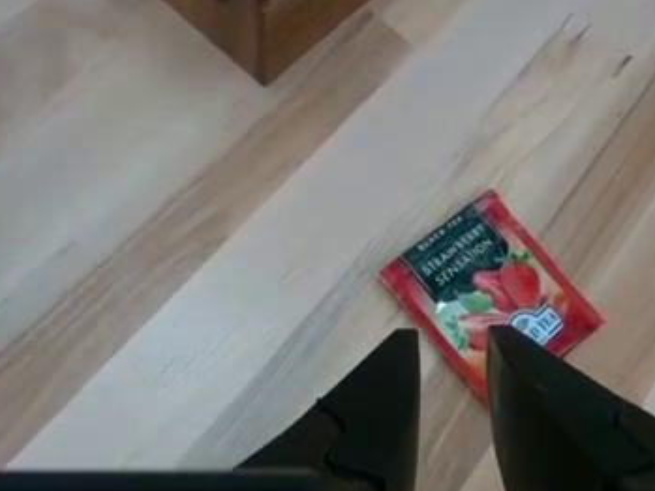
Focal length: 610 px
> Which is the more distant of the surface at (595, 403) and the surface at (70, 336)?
The surface at (70, 336).
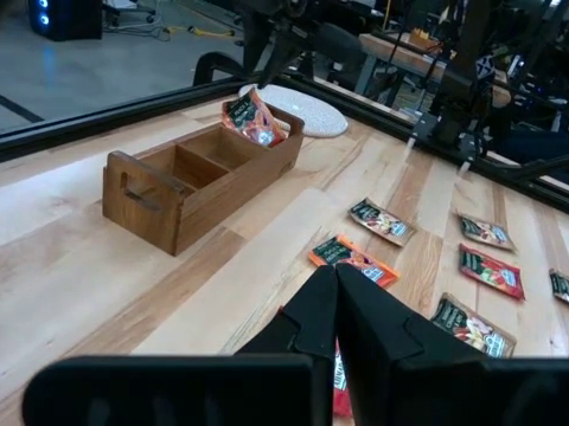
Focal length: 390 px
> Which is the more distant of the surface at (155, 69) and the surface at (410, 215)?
The surface at (155, 69).
